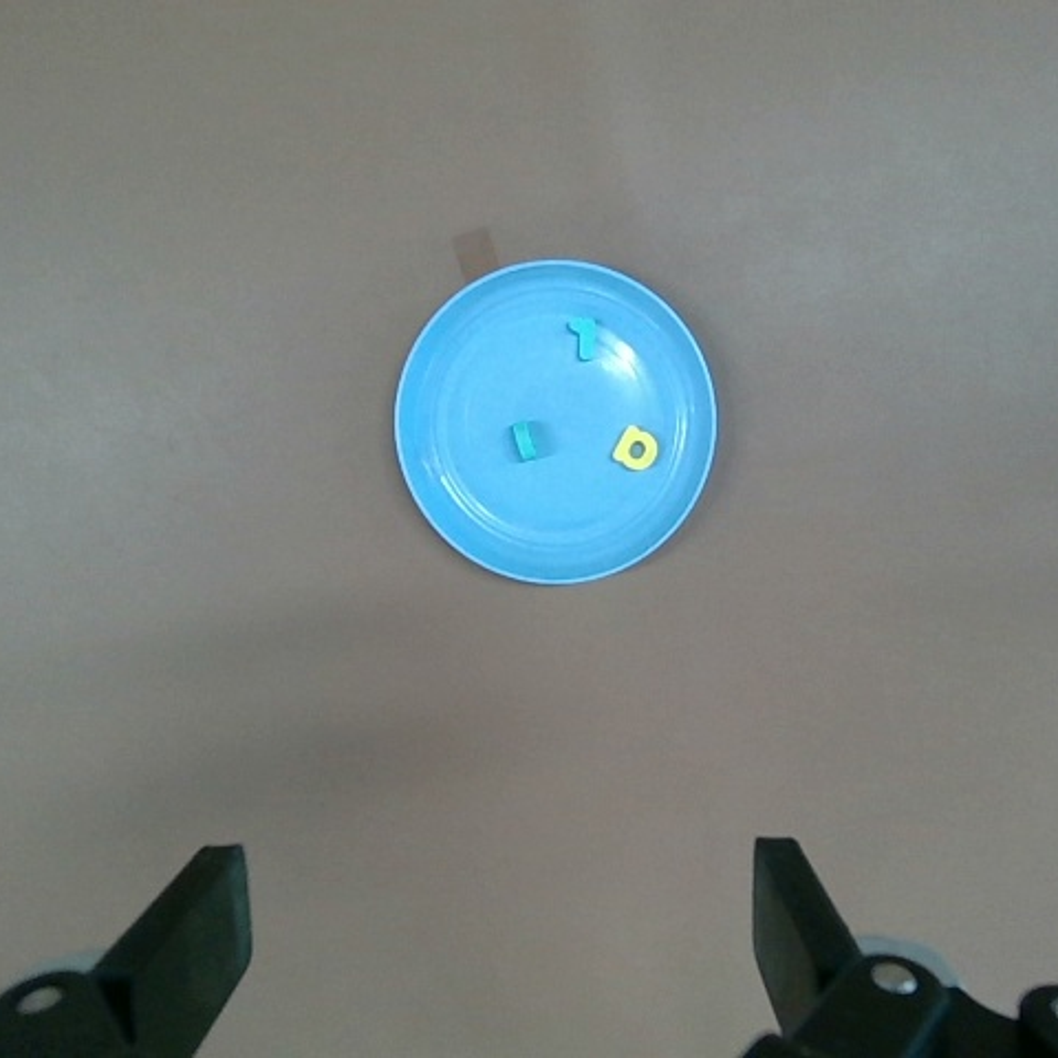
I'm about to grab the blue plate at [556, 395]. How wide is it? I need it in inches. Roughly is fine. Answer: 8 in wide.
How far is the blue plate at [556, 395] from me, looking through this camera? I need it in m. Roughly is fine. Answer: Roughly 0.54 m.
